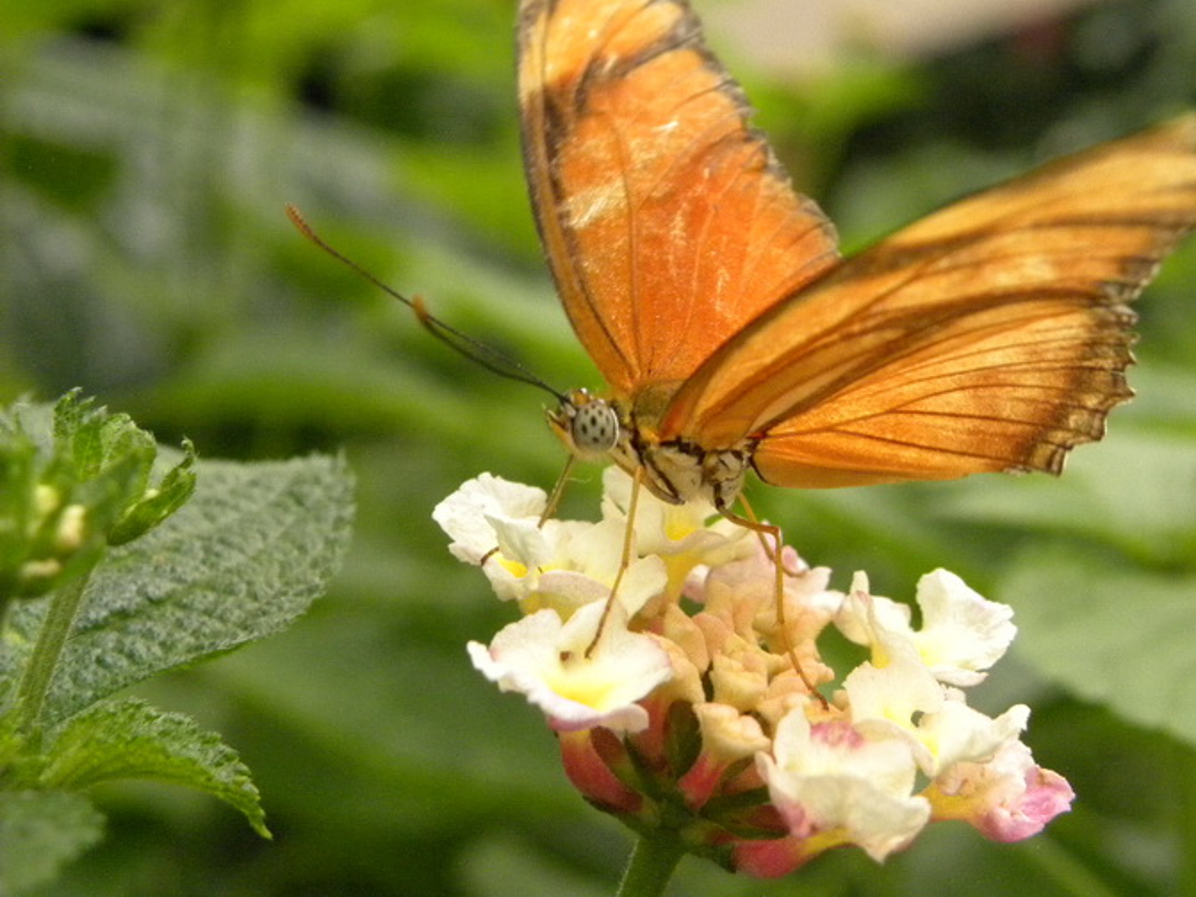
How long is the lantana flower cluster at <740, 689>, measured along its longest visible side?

0.042 metres

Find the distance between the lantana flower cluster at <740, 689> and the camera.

0.144 metres

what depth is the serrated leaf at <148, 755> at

0.134 metres

